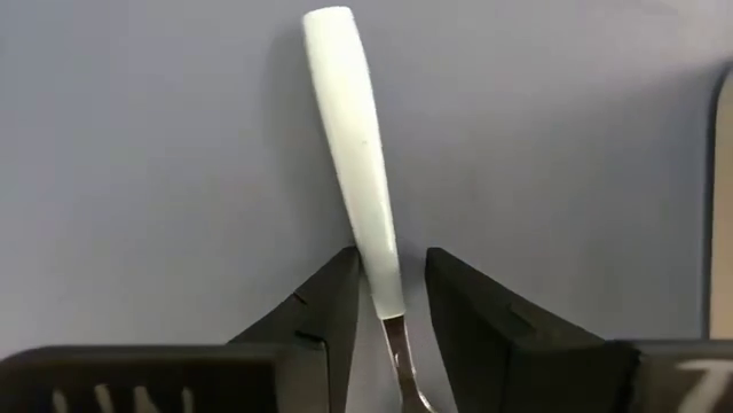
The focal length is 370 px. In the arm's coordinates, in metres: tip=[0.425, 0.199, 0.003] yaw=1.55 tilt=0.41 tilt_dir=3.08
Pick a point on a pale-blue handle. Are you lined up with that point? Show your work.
Pale-blue handle: pixel (348, 126)
Going straight down, the gripper lands at: (400, 270)
Gap right in the picture ~ -0.015 m
Gap up in the picture ~ 0.037 m
Picture right, in the arm's axes = (cos(yaw), sin(yaw)) = (cos(1.55), sin(1.55)) = (0.021, 1.000)
Picture up, in the arm's axes = (-sin(yaw), cos(yaw)) = (-1.000, 0.021)
Move = gap right * picture right + gap up * picture up = -0.015 * (0.021, 1.000) + 0.037 * (-1.000, 0.021) = (-0.037, -0.014) m
New position = tip + move = (0.425, 0.199) + (-0.037, -0.014) = (0.388, 0.185) m
Distance to move = sqrt((-0.037)**2 + (-0.014)**2) = 0.040 m
Lined up (within 0.02 m)? 0.040 >= 0.02, so no
